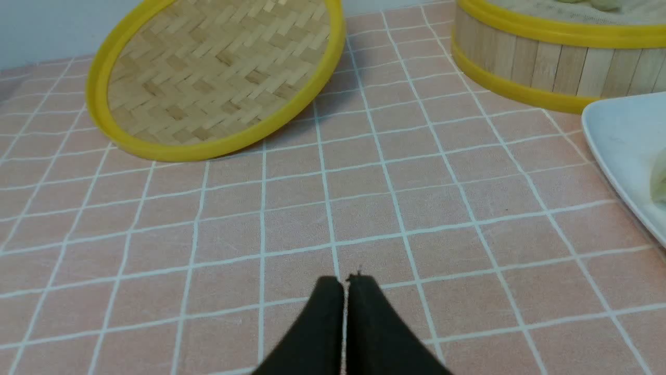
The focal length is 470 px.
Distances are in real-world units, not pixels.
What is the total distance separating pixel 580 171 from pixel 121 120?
1.299ft

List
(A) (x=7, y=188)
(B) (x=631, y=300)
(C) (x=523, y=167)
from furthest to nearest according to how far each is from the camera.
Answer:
(A) (x=7, y=188), (C) (x=523, y=167), (B) (x=631, y=300)

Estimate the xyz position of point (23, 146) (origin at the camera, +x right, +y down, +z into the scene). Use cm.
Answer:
(-29.3, -4.4, 44.4)

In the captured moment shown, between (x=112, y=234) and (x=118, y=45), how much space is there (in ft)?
0.838

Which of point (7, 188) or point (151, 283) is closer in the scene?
point (151, 283)

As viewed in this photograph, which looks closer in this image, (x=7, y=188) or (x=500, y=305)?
(x=500, y=305)

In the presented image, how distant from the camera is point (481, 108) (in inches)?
16.26

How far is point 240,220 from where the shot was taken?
341mm

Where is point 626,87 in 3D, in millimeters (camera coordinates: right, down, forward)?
(226, -82, 366)

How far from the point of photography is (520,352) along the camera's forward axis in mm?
245

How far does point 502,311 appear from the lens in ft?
0.868

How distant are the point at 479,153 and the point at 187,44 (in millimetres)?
330

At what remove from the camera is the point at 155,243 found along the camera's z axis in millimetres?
333

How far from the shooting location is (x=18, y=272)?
325mm

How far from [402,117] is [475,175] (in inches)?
3.78

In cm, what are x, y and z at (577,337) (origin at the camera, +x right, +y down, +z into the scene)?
(12.8, 7.6, 24.8)

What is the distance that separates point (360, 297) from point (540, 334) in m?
0.191

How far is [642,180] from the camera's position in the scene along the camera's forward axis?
0.318 meters

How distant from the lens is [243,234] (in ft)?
1.083

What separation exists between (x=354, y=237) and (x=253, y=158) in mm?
128

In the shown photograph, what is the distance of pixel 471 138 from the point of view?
0.383 metres

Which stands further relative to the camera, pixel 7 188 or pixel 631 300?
pixel 7 188

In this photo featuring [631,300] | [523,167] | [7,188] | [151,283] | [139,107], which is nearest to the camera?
[631,300]
